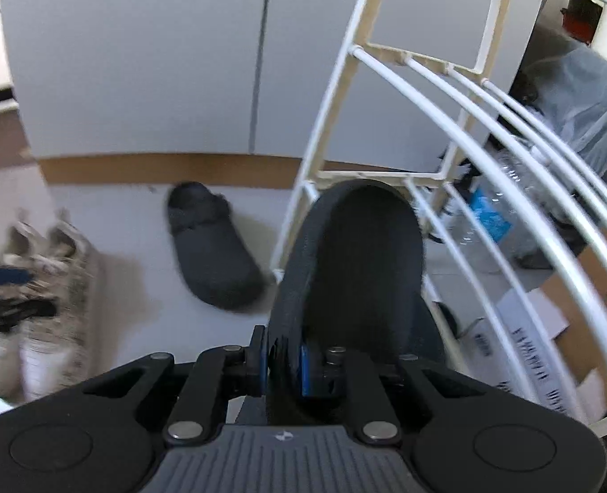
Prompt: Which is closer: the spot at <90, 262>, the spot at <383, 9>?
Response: The spot at <383, 9>

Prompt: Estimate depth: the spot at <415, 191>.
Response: 387 mm

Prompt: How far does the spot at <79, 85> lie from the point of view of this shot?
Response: 421 mm

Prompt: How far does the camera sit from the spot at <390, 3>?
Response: 373 mm

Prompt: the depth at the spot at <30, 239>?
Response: 360 mm

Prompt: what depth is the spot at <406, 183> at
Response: 387 mm

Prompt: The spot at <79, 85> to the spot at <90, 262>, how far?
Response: 306 mm

